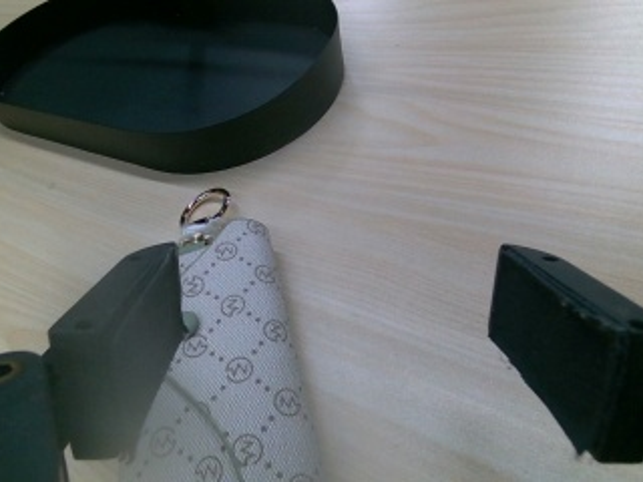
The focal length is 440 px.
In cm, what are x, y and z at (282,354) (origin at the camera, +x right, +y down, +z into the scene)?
(-1.3, 3.7, 14.1)

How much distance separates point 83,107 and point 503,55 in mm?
273

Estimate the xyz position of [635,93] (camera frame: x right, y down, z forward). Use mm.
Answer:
(147, -70, 213)

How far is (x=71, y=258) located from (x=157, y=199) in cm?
5.2

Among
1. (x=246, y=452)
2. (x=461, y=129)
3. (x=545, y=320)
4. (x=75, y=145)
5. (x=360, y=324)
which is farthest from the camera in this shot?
(x=75, y=145)

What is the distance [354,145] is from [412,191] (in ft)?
0.145

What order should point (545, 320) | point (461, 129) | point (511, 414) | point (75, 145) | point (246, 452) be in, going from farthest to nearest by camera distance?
1. point (75, 145)
2. point (461, 129)
3. point (511, 414)
4. point (246, 452)
5. point (545, 320)

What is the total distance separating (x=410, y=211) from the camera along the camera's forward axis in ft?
0.638

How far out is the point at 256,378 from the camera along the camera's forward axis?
133 millimetres

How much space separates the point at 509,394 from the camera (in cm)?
14.4

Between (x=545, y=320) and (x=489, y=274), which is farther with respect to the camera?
(x=489, y=274)

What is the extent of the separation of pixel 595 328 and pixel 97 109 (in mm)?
315

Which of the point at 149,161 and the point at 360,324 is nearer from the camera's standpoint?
the point at 360,324

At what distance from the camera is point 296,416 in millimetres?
129

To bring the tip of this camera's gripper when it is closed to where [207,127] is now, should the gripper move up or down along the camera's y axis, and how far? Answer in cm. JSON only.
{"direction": "up", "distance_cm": 6.2}

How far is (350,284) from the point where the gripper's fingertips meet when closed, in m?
0.067

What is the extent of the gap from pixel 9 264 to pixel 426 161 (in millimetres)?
221

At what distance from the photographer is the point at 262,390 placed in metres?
0.131

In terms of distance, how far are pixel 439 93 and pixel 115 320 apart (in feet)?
0.711

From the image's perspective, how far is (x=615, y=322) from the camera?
6.7 cm

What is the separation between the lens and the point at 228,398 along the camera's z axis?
12.9cm

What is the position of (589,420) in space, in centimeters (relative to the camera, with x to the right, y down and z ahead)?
(4.2, 2.8, 7.1)

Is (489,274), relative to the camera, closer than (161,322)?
No

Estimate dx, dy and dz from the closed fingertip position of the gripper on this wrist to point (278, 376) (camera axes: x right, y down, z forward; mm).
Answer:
(-16, 36, 22)

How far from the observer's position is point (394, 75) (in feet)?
0.835

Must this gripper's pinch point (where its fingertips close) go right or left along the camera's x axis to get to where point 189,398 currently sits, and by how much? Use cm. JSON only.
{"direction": "left", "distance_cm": 4.3}

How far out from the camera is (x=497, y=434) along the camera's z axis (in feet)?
0.452
